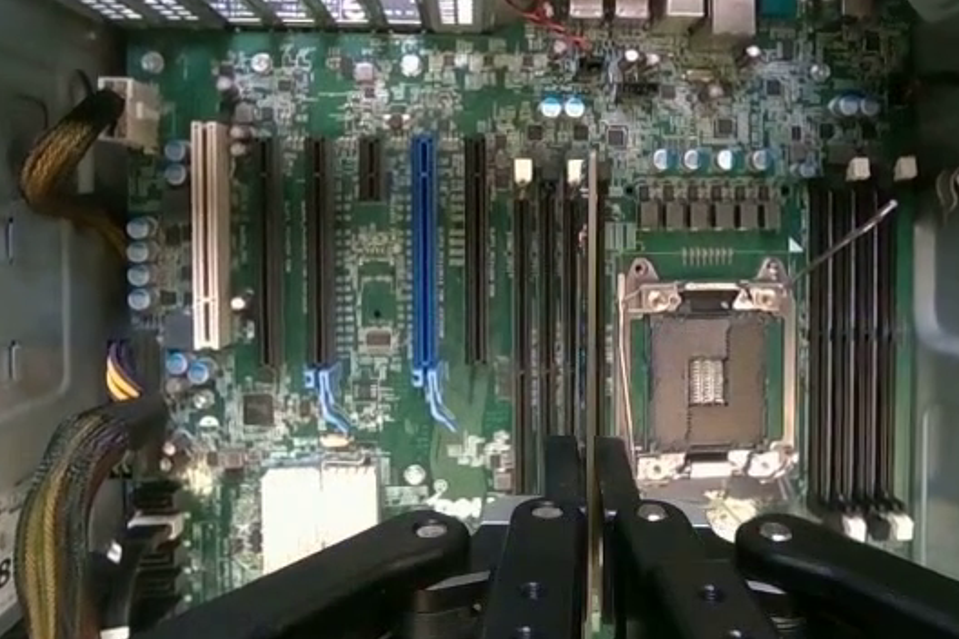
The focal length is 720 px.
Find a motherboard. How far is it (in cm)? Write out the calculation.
Pixel: (424, 255)
Opposite edges: (132, 321), (909, 260)
Size in pixels = sqrt((909 - 132)^2 + (321 - 260)^2) = 779 px
Actual size: about 32.1 cm
Depth = focal length * actual size / size in pixels = 720 * 32.1 / 779 = 29.7 cm
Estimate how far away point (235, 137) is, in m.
0.272
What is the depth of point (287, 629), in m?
0.078
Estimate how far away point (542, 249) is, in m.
0.290
